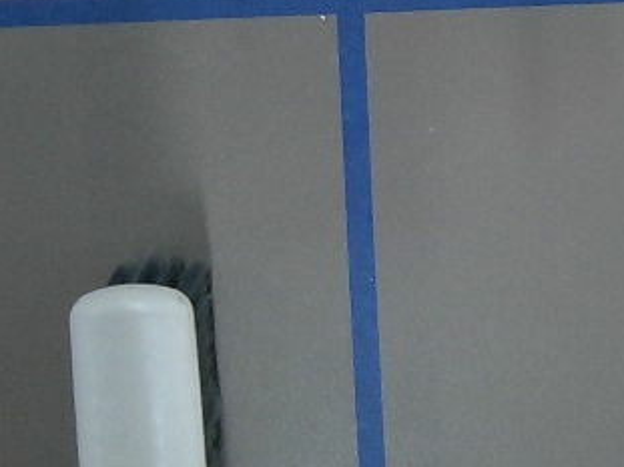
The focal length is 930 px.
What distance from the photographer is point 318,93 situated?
13.24 inches

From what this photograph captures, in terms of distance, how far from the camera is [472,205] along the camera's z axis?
339 mm

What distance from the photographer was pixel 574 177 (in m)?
0.34

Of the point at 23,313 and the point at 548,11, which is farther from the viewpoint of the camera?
the point at 23,313

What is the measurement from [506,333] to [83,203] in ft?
0.53

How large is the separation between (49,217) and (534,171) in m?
0.18

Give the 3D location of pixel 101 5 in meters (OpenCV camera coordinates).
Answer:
(-0.074, -0.081, 0.335)

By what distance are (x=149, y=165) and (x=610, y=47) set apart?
17.4 centimetres

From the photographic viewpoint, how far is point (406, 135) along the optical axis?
337 mm

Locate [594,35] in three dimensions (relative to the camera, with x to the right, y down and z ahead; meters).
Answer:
(0.104, -0.073, 0.329)

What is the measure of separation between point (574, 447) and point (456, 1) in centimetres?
17.4

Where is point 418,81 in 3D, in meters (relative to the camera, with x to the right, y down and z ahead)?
(0.039, -0.056, 0.334)

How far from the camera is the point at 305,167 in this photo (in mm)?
340

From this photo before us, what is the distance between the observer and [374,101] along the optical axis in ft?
1.10

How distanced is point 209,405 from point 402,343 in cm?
7.5

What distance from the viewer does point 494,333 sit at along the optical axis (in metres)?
0.34

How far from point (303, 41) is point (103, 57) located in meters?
0.07

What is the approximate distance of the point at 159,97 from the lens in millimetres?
339

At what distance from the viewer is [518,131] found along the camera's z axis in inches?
13.19
